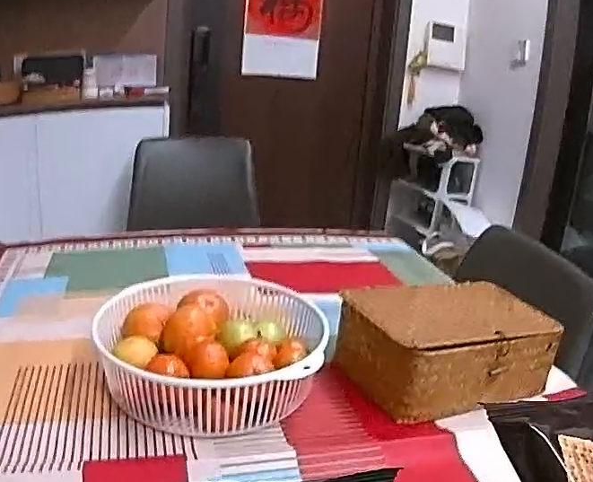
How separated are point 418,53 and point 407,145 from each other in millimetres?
435

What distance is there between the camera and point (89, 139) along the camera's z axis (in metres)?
1.789

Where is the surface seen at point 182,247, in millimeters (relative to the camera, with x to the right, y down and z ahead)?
(-219, 8, 1059)

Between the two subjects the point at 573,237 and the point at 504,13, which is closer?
the point at 573,237

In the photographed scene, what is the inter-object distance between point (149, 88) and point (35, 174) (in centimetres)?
53.8

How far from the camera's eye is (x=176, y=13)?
199.1cm

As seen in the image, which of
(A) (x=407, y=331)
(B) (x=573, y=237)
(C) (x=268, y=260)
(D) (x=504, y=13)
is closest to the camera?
(A) (x=407, y=331)

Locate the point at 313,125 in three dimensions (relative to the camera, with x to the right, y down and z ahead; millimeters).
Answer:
(77, -530, 2473)

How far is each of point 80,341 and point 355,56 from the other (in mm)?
2077

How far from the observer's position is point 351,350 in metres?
0.625

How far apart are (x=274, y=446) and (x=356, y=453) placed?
80mm

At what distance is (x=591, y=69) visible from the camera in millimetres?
1687

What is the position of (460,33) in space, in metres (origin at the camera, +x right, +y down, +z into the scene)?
(0.716, -0.966, 2.293)

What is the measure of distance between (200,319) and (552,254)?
61.3 cm

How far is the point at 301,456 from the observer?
0.487 meters

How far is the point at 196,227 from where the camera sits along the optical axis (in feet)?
5.381

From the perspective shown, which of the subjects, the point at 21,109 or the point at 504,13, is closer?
the point at 21,109

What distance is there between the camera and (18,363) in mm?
604

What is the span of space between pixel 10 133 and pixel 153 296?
1370 mm

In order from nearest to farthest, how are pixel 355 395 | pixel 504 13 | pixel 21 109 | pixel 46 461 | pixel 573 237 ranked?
pixel 46 461, pixel 355 395, pixel 21 109, pixel 573 237, pixel 504 13

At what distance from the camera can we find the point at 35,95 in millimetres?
1782

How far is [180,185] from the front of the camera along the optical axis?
165.3 cm

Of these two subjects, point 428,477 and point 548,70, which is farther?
point 548,70
